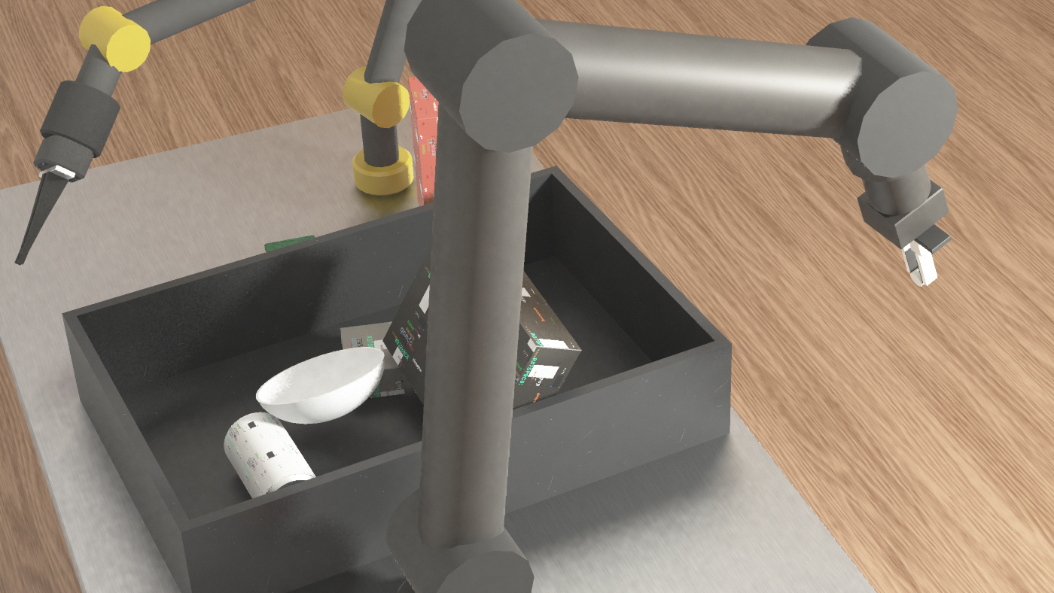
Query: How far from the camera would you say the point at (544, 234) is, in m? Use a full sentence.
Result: Measured from the camera, the point at (544, 234) is 2.49 m away.
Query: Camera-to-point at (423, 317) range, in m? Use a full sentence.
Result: The distance between the lens and the point at (423, 317) is 2.24 m.
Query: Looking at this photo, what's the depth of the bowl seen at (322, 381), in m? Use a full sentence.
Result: The range from the camera to the bowl seen at (322, 381) is 2.26 m.
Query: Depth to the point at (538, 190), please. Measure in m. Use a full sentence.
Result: As far as I can tell, the point at (538, 190) is 2.45 m from the camera.
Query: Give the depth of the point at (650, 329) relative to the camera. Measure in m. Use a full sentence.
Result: From where the picture was taken, the point at (650, 329) is about 2.31 m away.
